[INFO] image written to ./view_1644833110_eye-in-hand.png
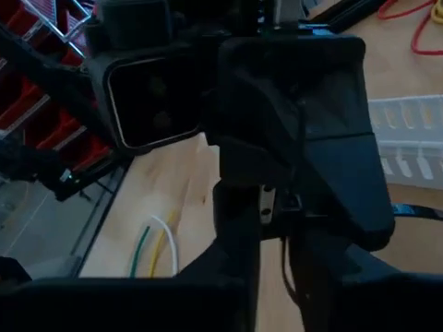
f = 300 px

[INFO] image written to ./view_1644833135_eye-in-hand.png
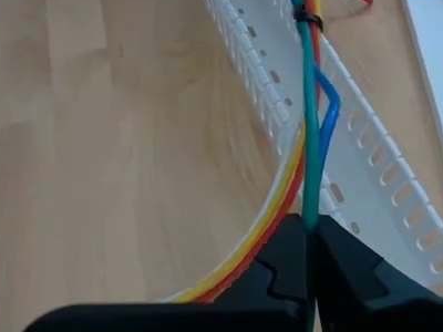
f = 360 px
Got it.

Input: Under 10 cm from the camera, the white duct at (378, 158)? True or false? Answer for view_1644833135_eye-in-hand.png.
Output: false
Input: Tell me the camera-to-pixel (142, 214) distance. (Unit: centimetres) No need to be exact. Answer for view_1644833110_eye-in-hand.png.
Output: 49
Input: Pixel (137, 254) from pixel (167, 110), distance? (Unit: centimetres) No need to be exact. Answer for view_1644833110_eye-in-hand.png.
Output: 32
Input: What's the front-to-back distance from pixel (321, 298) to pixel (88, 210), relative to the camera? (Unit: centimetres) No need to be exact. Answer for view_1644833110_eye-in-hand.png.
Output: 255
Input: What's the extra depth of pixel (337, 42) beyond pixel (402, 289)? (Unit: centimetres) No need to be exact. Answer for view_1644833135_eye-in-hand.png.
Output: 23
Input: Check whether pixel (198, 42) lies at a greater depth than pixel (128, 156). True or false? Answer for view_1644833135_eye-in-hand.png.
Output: true
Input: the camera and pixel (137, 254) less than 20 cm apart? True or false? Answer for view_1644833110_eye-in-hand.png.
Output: false
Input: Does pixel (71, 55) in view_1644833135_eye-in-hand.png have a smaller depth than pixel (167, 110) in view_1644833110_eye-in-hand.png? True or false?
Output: false
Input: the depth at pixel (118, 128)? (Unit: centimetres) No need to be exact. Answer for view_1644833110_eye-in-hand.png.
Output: 13
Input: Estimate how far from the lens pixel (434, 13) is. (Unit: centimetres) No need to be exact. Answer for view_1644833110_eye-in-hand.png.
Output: 34
